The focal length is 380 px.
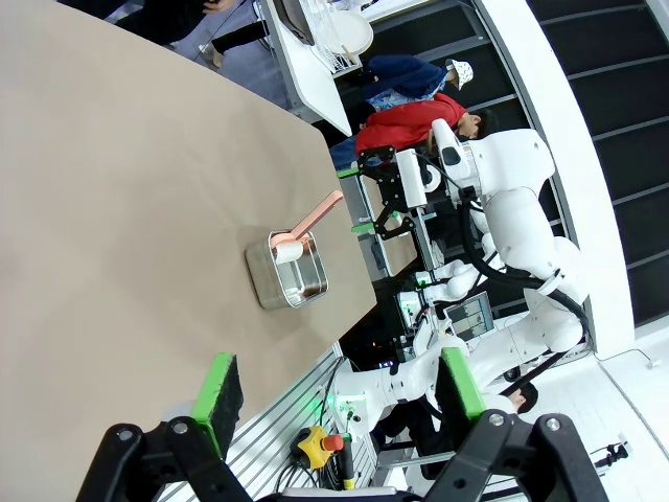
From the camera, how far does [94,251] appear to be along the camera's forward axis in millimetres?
334

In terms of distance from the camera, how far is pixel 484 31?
12.390 ft

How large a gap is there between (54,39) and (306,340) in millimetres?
635

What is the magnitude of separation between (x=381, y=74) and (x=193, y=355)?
2575 millimetres

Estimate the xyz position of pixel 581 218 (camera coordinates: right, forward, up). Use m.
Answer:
(2.785, 3.616, 0.436)

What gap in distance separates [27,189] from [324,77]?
4.831ft

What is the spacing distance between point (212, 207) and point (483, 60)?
446.6 centimetres

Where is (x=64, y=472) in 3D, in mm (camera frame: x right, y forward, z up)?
(-227, 224, -181)

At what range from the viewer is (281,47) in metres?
1.169

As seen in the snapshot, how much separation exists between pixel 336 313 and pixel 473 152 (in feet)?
1.597

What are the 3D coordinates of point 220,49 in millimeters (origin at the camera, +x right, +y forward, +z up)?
(-785, 2288, 1438)

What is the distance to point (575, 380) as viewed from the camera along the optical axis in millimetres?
3711

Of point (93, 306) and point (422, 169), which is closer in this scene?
point (93, 306)

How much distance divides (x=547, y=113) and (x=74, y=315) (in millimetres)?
4533

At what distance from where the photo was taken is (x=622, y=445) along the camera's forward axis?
19.11 inches

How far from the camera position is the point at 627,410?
2.771 m

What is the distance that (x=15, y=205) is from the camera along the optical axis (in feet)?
0.831

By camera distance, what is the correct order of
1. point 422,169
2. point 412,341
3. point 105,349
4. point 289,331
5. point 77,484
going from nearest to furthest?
point 77,484 → point 105,349 → point 422,169 → point 289,331 → point 412,341

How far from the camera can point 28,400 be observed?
0.727 feet

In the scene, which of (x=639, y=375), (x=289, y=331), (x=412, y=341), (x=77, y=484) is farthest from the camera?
(x=639, y=375)

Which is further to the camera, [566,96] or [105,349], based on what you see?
[566,96]

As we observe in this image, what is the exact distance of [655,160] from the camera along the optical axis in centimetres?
317.3

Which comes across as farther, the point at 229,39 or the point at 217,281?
the point at 229,39
